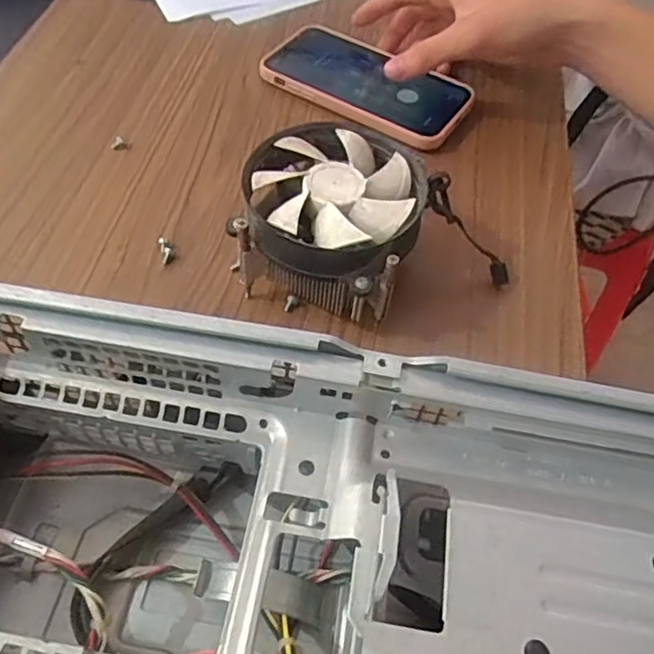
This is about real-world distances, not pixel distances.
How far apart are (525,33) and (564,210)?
11.8 cm

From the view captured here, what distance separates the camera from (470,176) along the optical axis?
425 millimetres

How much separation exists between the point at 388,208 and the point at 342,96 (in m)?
0.181

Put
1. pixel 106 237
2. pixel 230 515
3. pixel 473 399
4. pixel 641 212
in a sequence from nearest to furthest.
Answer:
pixel 473 399 < pixel 230 515 < pixel 106 237 < pixel 641 212

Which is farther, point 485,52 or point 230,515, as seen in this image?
point 485,52

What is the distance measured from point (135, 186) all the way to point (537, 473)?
0.306 meters

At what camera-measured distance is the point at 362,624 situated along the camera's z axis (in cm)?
19.3

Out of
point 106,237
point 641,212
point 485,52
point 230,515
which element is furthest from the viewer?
point 641,212

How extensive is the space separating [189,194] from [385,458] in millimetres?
244

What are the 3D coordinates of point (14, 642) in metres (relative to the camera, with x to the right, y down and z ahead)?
(-0.098, 0.099, 0.194)

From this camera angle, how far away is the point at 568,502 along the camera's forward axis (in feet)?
0.741

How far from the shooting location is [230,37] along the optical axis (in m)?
0.510

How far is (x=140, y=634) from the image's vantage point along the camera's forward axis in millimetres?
251

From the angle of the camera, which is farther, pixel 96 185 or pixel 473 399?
pixel 96 185

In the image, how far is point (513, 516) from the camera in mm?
217

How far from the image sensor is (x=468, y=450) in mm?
239

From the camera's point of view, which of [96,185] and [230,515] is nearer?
[230,515]

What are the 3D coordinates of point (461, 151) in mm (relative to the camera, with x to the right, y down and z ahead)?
(96, -126, 443)

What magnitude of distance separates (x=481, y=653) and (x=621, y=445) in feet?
0.289

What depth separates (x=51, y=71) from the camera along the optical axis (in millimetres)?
471

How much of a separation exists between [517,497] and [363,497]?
0.057m

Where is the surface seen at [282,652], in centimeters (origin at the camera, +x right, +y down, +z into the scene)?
(-1.7, 12.1, 22.9)

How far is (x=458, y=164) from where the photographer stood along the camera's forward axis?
432 millimetres
